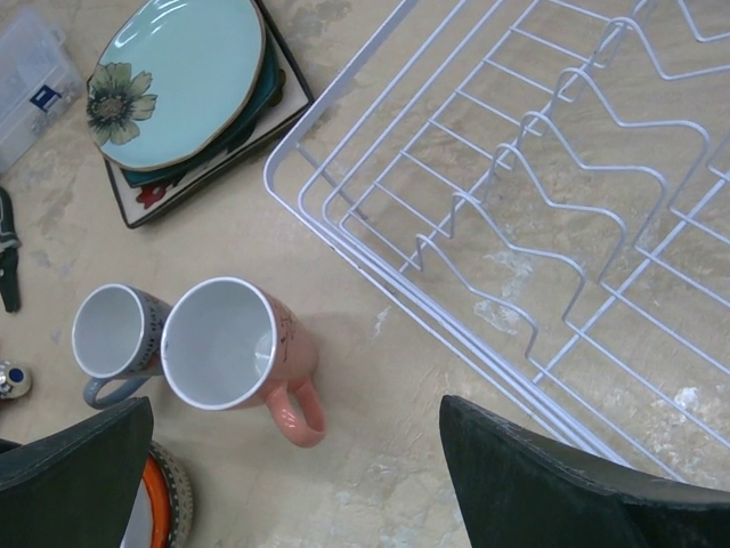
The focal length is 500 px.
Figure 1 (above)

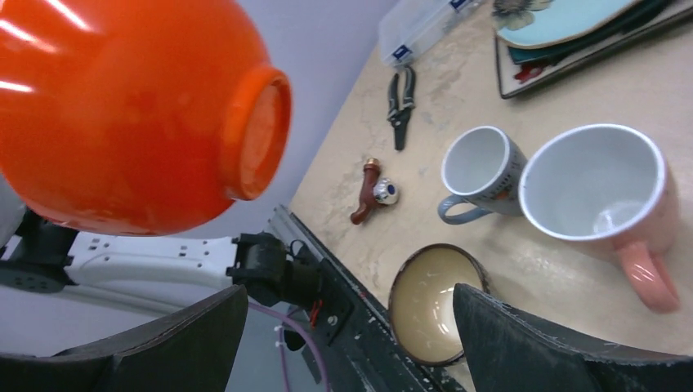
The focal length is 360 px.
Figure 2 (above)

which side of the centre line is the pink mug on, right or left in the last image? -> right
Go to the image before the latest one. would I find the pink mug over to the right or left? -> left
